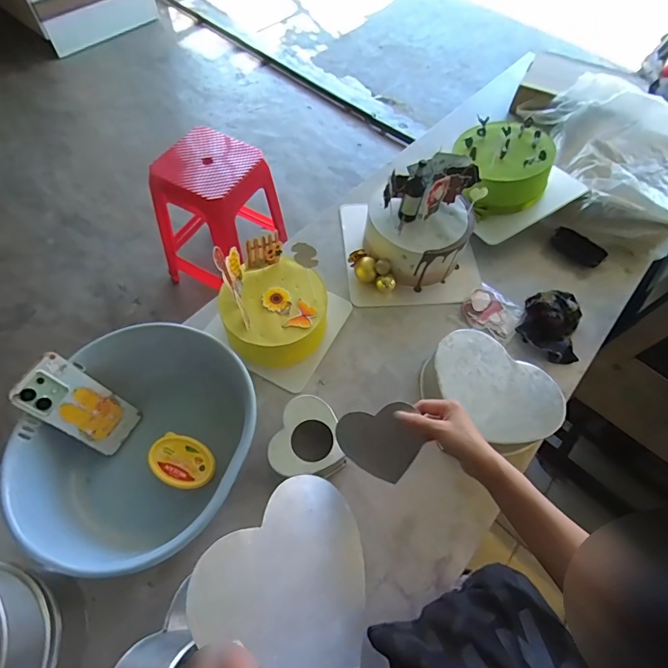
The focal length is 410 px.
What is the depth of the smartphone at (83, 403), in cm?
57.1
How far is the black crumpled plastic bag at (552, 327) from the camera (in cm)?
74.0
